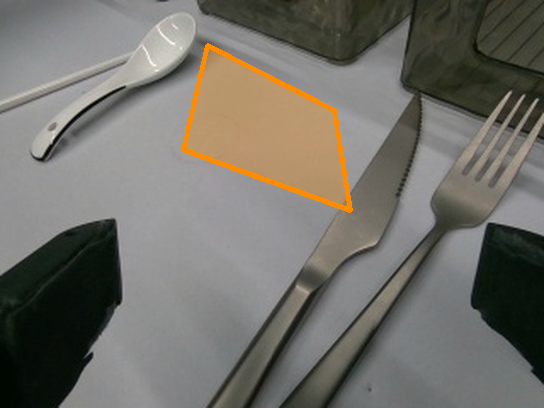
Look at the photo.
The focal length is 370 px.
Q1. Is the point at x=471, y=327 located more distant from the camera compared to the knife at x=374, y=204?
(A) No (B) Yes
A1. (A) No

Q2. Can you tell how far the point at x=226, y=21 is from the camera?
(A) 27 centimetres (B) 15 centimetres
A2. (A) 27 centimetres

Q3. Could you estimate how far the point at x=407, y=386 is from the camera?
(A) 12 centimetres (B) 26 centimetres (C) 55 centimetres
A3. (A) 12 centimetres

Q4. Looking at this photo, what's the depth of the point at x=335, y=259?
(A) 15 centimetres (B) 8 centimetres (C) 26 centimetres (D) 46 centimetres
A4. (A) 15 centimetres

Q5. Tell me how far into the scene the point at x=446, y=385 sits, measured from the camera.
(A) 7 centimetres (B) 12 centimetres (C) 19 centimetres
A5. (B) 12 centimetres

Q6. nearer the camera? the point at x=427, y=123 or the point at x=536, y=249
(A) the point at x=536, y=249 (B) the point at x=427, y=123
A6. (A) the point at x=536, y=249

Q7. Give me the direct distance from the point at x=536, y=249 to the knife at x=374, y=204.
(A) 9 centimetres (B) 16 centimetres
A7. (A) 9 centimetres

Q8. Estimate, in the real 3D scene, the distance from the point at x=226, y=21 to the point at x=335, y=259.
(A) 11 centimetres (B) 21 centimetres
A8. (B) 21 centimetres

